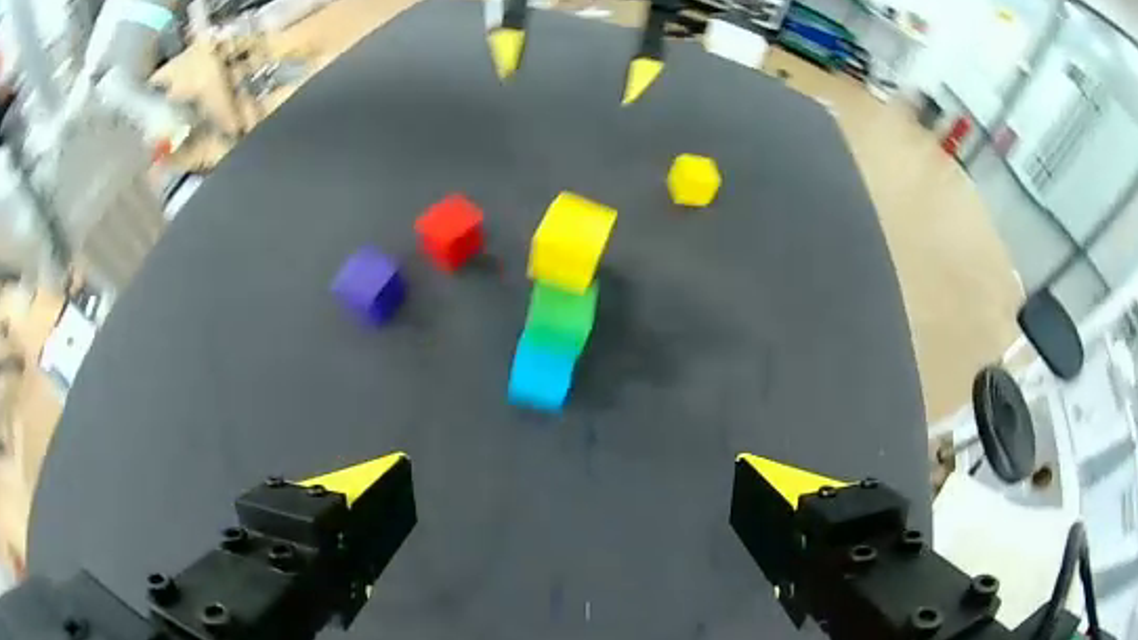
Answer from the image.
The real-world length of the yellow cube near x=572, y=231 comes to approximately 4 cm.
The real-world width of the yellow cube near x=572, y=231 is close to 3 cm.
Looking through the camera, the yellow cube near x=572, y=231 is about 20 cm away.
